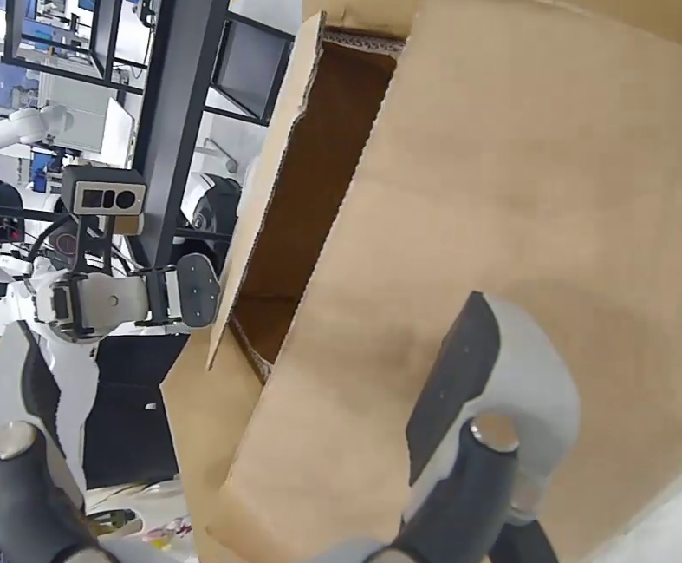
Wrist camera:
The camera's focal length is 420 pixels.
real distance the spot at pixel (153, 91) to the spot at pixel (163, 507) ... 110.9 centimetres
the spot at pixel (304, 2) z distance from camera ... 27.1 centimetres
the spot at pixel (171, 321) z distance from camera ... 33.3 centimetres
